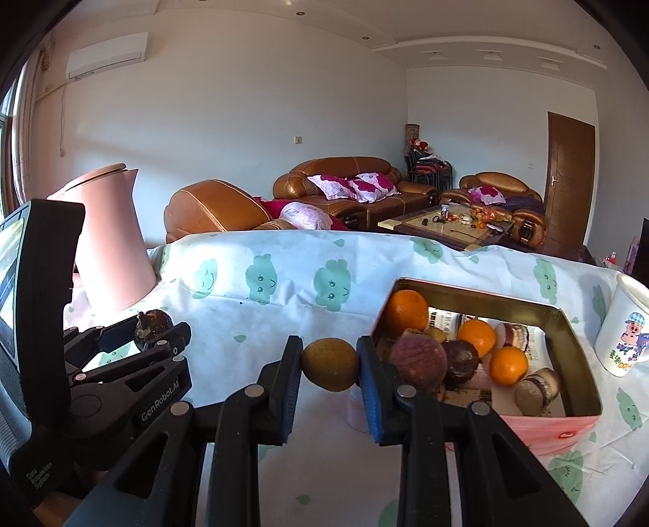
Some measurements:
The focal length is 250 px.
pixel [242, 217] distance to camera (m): 1.11
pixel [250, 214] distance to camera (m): 1.14
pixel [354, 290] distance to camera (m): 0.29
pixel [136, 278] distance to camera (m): 0.31
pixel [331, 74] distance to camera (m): 2.44
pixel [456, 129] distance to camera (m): 3.24
